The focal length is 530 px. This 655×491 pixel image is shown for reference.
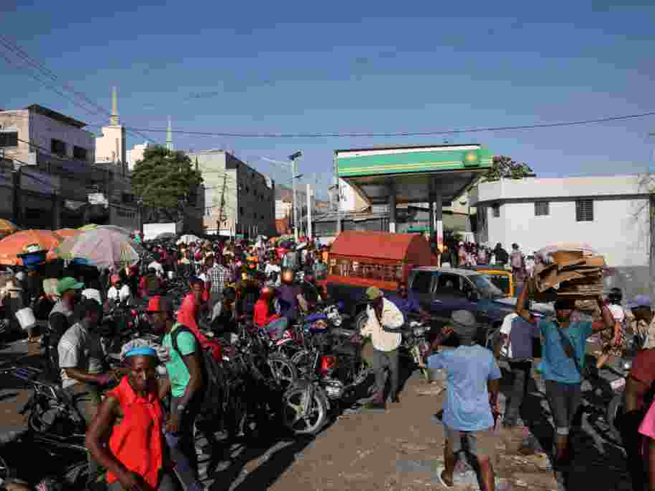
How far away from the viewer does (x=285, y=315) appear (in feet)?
31.6

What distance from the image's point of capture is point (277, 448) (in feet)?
19.9

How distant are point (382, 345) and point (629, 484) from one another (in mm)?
3323

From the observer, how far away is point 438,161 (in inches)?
803

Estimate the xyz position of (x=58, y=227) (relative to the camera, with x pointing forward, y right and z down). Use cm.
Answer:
(3188, -1623, -108)

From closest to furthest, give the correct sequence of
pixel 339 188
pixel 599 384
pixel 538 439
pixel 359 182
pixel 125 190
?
pixel 538 439
pixel 599 384
pixel 359 182
pixel 339 188
pixel 125 190

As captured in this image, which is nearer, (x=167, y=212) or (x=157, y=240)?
(x=157, y=240)

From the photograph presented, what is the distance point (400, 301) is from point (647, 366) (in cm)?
638

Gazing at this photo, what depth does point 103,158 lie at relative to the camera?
4664cm

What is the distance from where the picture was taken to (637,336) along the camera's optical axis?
822cm

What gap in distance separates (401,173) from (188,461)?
1764 cm

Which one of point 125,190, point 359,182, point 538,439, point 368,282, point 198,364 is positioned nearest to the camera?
point 198,364

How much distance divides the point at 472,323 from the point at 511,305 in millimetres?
6396

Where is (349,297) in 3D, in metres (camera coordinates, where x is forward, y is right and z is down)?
(14.35, 0.61, 1.43)

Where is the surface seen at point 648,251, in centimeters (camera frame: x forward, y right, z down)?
(2664, 1620, 33)

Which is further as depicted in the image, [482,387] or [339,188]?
[339,188]

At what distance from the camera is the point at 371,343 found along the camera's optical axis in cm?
802

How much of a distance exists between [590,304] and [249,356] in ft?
13.0

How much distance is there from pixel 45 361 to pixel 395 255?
346 inches

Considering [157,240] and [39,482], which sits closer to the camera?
[39,482]

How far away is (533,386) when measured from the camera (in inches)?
347

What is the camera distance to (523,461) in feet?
18.9

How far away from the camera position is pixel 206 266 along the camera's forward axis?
53.1ft
